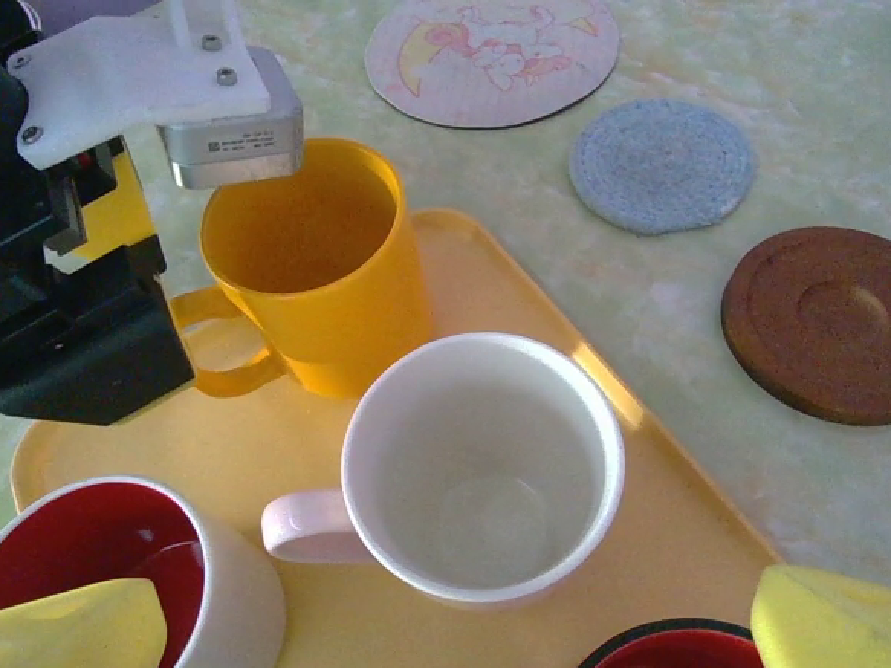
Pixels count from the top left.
Which half of the photo would a careless crop have to discard to lose the yellow cup seen at x=311, y=251, left or right?

left

Turn the image a quarter turn counterclockwise. Which of the white cup seen at x=483, y=465 or the yellow cup seen at x=311, y=251 would then be further right?

the white cup

Pushing it toward the image centre, which direction does the brown coaster seen at x=827, y=304 go: right or left?

left

To push the white cup seen at x=483, y=465 closer to the yellow cup seen at x=311, y=251, which way in the camera image should the gripper shove it, right or left?

left

If the robot grabbed at the view's centre and missed the brown coaster seen at x=827, y=304, on which side of the brown coaster seen at x=827, y=304 did that attempt land, left or right?

left

